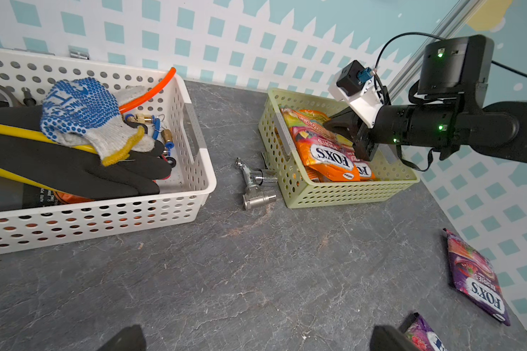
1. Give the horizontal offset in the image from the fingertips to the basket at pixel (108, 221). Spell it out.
Left one hundred fifty-nine millimetres
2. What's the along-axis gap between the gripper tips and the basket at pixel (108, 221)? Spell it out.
One hundred sixty-five millimetres
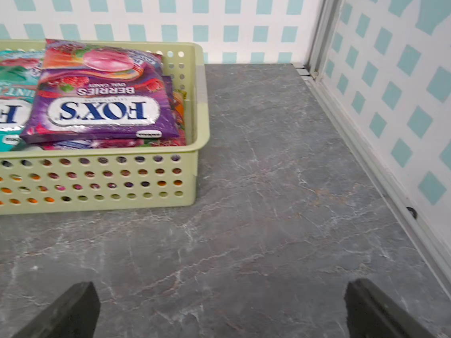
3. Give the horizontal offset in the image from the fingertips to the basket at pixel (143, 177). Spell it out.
Left seventy-two millimetres
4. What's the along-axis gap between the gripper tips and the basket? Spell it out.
One hundred forty-four millimetres
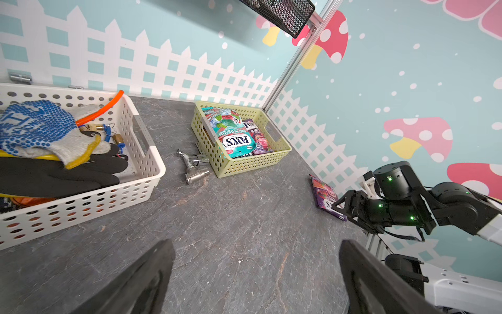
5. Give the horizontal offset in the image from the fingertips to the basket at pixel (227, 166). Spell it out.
Left sixty-three millimetres
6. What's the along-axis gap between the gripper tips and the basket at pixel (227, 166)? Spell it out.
Three hundred eight millimetres
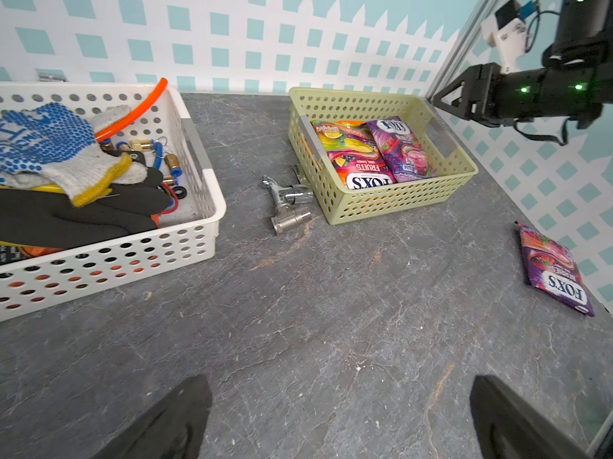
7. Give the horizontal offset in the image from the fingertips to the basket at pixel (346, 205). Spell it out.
Right sixteen millimetres
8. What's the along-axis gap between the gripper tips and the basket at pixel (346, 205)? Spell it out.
Three hundred millimetres
